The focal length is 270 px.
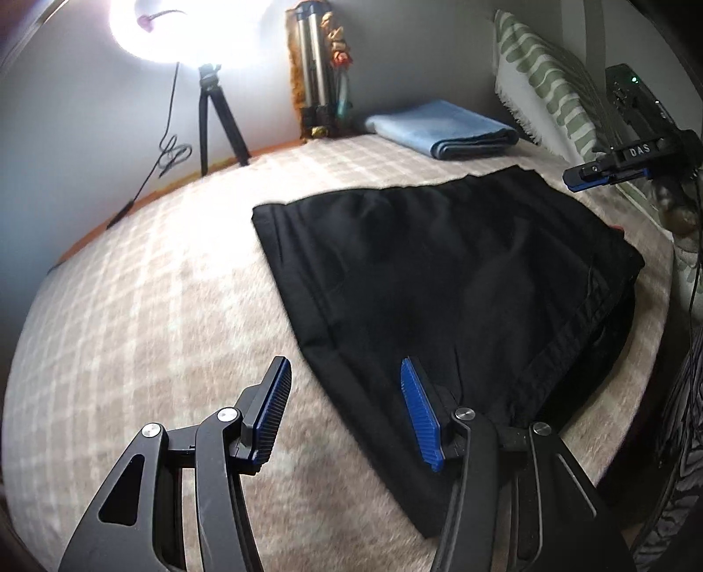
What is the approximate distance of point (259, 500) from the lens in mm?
93

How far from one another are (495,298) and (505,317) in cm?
1.6

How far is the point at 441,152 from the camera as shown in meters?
0.335

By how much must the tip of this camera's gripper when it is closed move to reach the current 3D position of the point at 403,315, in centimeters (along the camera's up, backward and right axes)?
(2.2, -2.4, 3.3)

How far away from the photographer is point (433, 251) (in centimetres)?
19.0

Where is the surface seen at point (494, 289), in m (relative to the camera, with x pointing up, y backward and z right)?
(0.003, -0.159, 0.097)

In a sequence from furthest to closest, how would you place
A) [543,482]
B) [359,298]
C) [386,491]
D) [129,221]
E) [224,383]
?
[129,221] > [359,298] > [224,383] > [386,491] > [543,482]

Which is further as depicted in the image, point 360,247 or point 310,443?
point 360,247

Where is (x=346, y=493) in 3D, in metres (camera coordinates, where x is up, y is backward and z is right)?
(-0.087, -0.095, 0.000)

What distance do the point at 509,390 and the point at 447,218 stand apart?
0.496ft

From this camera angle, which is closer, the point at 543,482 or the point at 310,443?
the point at 543,482

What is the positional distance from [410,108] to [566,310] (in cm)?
53.9

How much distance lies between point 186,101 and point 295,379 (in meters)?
0.461

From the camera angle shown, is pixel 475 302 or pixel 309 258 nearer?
pixel 475 302

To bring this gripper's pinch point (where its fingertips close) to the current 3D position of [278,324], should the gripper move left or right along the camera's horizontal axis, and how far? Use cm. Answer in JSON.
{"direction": "left", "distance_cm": 4.2}

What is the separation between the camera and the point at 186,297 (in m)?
0.189

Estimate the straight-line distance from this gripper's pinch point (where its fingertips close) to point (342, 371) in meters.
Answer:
0.005

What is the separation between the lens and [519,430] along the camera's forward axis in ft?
0.209

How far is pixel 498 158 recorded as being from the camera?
360mm

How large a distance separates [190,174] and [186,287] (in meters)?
0.314

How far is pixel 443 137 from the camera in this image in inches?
13.57

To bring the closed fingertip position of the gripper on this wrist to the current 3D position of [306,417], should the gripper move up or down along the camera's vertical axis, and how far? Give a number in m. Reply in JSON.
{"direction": "down", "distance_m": 0.026}

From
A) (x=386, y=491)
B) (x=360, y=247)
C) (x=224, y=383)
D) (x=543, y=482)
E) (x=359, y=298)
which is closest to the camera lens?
(x=543, y=482)

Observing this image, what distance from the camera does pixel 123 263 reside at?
0.793ft

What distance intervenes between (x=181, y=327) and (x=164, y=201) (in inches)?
11.75

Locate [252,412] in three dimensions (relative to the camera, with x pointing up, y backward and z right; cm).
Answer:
(-3.6, -7.4, -2.9)

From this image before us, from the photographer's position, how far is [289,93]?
402 millimetres
